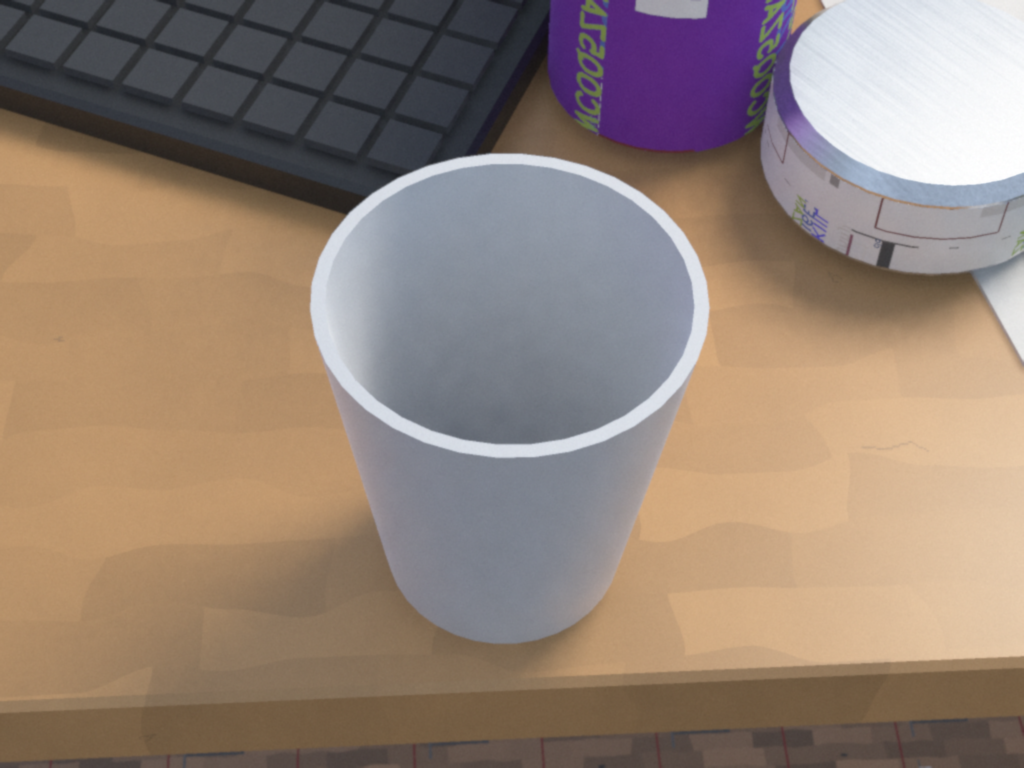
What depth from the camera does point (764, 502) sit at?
0.449m

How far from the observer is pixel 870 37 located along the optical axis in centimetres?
50.1

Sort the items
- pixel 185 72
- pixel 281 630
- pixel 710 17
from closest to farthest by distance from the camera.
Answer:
pixel 281 630 < pixel 710 17 < pixel 185 72

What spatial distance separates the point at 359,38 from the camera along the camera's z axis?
20.71 inches

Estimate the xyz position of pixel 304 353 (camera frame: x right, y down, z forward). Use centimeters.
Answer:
(-5.5, -0.8, 47.5)

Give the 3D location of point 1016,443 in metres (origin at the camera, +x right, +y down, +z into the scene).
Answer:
(0.129, 0.015, 0.461)

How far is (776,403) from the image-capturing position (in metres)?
0.468

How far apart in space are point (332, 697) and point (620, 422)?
11.2 cm

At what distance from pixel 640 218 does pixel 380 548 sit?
110 millimetres

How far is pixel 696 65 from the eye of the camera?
489 millimetres

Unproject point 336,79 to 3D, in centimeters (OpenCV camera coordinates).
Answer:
(-5.0, -8.7, 51.8)

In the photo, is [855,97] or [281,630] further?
[855,97]

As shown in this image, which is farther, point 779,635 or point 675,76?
point 675,76

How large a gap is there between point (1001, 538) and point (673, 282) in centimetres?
12.2

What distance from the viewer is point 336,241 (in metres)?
0.375

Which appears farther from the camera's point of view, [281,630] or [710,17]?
[710,17]

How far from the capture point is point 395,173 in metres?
0.496

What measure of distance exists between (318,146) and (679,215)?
0.337ft

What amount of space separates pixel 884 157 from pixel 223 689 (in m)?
0.216

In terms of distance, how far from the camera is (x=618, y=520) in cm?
38.8

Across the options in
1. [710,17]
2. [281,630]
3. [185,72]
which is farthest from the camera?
[185,72]

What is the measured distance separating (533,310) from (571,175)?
0.136 feet

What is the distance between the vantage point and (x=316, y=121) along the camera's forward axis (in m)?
0.504
